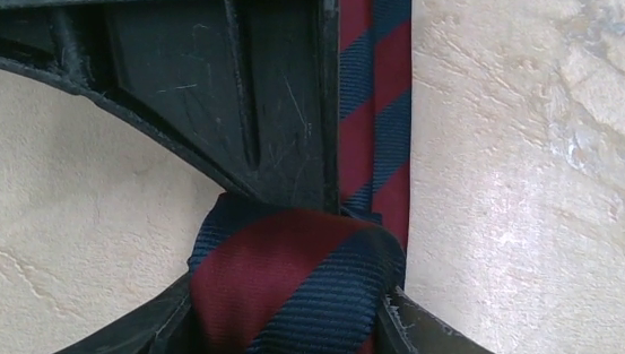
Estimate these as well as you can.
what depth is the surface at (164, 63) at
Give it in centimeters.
12.0 cm
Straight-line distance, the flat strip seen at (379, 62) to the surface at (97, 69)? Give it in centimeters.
10.3 cm
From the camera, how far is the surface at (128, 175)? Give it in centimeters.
17.4 cm
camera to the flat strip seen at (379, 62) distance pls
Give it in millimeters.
184 mm
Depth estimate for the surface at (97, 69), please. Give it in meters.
0.117 m
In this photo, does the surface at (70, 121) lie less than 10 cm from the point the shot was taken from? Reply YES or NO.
NO
